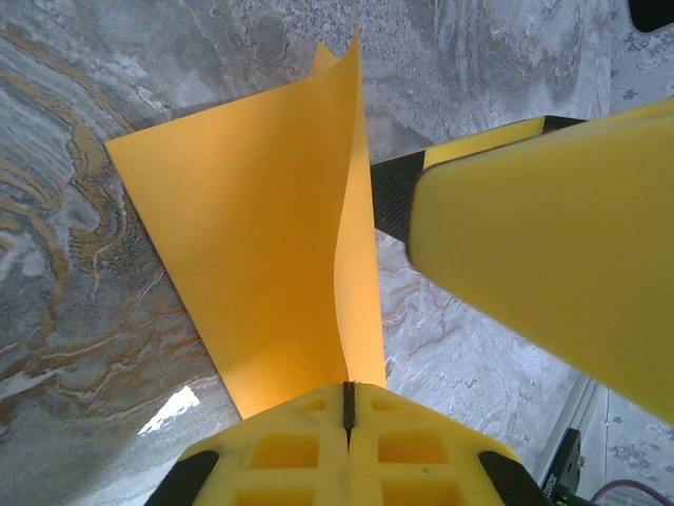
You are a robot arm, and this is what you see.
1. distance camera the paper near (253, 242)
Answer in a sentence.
I'd say 104 mm.
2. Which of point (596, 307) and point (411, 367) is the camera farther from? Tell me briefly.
Point (411, 367), by depth.
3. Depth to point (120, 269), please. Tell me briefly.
86 mm, roughly.
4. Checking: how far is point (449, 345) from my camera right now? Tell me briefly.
Roughly 203 mm.
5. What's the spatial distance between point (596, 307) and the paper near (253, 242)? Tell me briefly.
Close to 77 mm.
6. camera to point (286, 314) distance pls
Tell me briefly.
About 113 mm from the camera.
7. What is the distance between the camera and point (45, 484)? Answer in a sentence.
It's 78 mm away.
